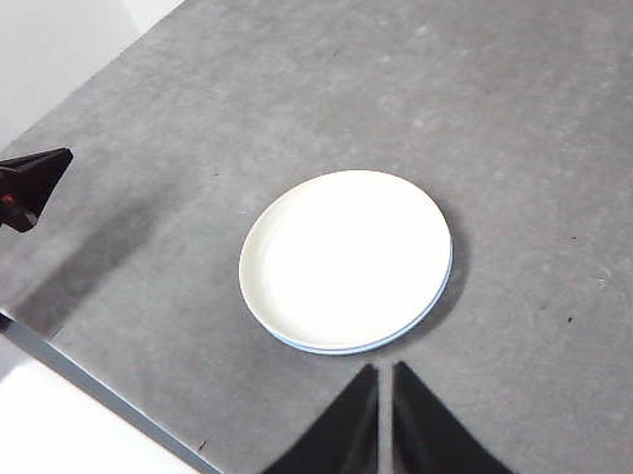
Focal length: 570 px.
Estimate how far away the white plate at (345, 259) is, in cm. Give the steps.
Real size ≈ 20.0 cm
Edges: (251, 309), (441, 214)
Size in the image = √((441 − 251)² + (309 − 214)²) = 212 px
Distance from the camera = focal length × real size / size in the image = 570 × 20.0 / 212 = 53.8 cm
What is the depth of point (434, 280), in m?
0.523
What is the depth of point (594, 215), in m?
0.543
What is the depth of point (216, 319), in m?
0.560
